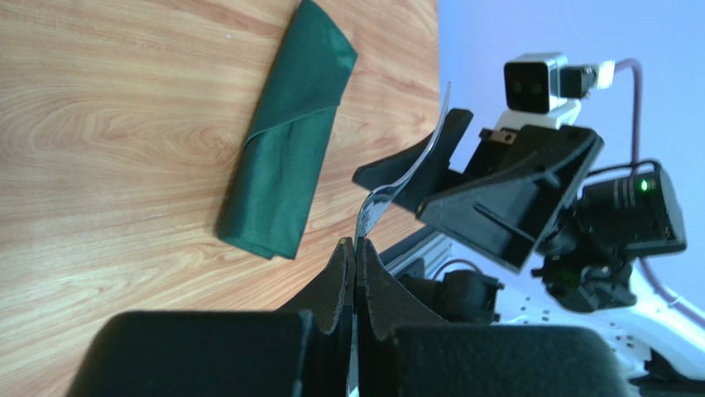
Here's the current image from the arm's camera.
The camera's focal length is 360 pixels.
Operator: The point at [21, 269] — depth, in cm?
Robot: approximately 18.1 centimeters
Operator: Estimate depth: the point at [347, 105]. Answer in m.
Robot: approximately 0.442 meters
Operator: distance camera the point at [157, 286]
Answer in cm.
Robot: approximately 24.2 centimeters
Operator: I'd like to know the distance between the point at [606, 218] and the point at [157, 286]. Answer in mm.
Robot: approximately 332 millimeters
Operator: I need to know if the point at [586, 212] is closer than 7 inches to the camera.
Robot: no
